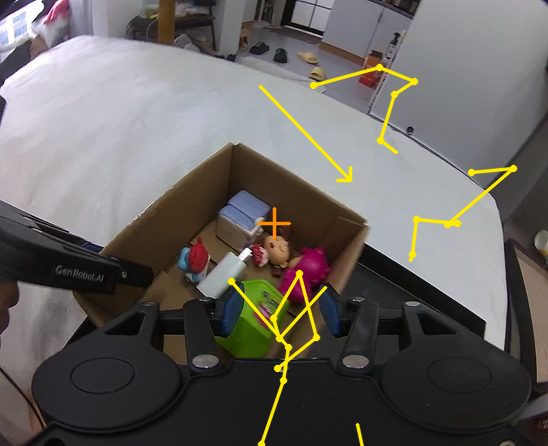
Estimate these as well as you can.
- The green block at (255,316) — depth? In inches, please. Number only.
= 8.3
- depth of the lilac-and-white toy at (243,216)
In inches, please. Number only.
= 10.8
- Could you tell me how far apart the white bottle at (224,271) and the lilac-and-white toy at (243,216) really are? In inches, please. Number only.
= 2.5
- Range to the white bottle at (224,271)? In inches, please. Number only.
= 9.5
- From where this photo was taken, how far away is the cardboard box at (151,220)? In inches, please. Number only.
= 7.9
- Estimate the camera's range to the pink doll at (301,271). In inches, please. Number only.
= 10.5
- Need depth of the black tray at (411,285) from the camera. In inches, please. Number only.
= 11.9
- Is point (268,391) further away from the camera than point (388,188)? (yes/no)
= No
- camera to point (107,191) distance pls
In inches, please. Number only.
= 12.3
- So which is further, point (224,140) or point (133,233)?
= point (224,140)
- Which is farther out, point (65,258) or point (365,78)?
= point (365,78)
